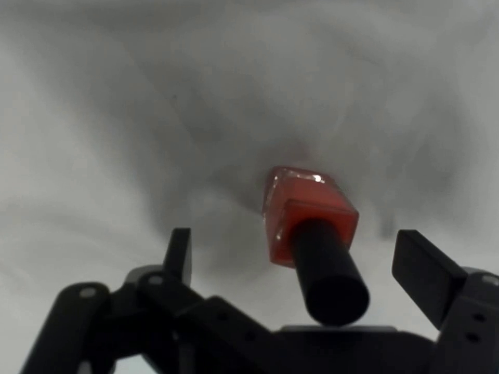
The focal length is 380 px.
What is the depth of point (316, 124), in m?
0.164
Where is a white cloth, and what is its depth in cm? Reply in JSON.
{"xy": [96, 120], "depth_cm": 16.8}
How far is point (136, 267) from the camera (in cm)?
18.9
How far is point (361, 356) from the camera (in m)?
0.087
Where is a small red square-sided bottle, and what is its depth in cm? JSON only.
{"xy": [304, 196], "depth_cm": 13.7}
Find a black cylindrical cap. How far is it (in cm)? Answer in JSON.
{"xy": [335, 290], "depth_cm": 10.5}
